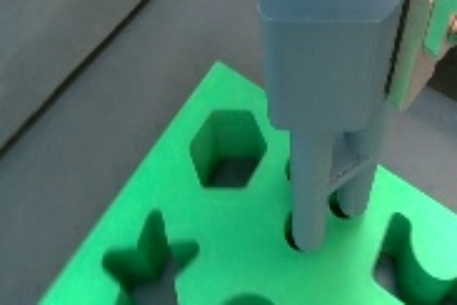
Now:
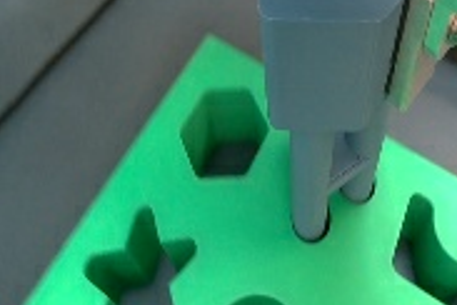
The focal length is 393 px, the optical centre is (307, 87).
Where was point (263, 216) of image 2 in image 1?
[259, 225]
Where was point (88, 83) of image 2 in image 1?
[106, 97]
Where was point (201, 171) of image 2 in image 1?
[205, 182]
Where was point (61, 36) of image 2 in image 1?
[82, 52]
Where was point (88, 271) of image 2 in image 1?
[104, 264]
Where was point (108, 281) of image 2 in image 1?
[121, 274]
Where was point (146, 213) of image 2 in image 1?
[156, 216]
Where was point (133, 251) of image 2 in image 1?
[144, 249]
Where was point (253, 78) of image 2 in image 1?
[256, 102]
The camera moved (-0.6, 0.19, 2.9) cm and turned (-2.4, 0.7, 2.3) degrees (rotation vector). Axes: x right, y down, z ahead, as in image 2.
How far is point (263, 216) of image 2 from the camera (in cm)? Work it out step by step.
In image 1: (259, 225)
Lens distortion: small, but non-square pixels can throw off triangulation
Depth: about 21.2 cm
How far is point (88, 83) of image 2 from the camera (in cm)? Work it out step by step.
In image 1: (106, 97)
Lens distortion: small
Corrected for the turn = (106, 97) rotated by (2.4, -0.7, -2.3) degrees = (100, 89)
Shift in x = 100 - 88 = 12 px
Pixels from centre = 100 - 307 = -207 px
Depth = (focal length * move right - pixels from centre * move ahead) / shift = (393 * (-0.6) - (-207) * 2.9) / 12 = (-235.8 - (-600.3)) / 12 = 364.5 / 12 = 30.4 cm
